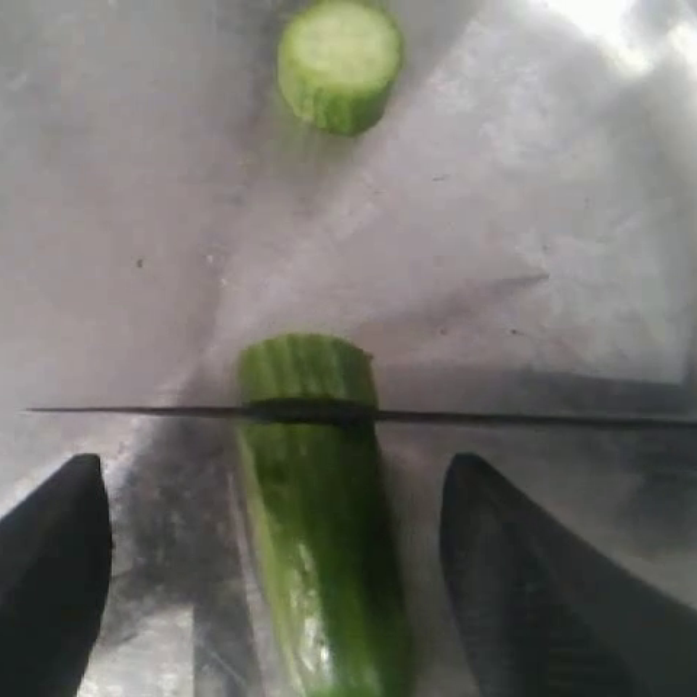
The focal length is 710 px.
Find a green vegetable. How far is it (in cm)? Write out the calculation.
Location: (339, 57)
Endpoints: (281, 41), (390, 84)
Size in the image = √((390 − 281)² + (84 − 41)²) = 117 px
True size ≈ 2.5 cm
Depth = focal length × true size ÷ size in the image = 710 × 2.5 ÷ 117 = 15.2 cm
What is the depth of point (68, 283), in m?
0.148
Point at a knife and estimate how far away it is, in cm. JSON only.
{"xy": [278, 410], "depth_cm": 13.3}
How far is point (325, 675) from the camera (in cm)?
11.7
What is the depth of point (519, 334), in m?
0.152
